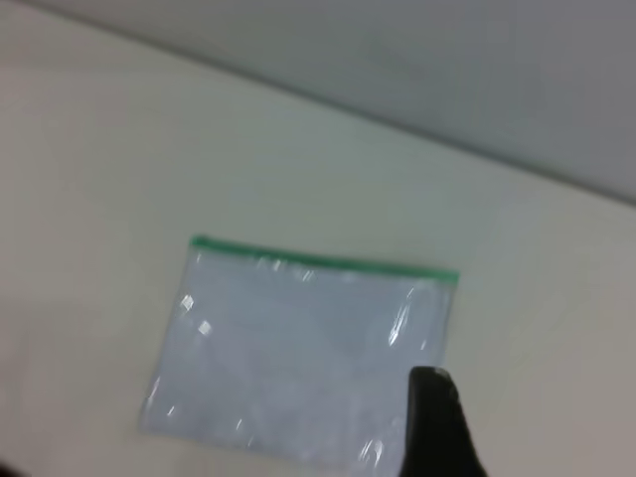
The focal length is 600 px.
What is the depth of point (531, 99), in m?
0.628
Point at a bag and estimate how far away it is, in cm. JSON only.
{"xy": [298, 348], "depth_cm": 66.8}
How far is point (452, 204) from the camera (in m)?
0.714
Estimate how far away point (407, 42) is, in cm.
62.1
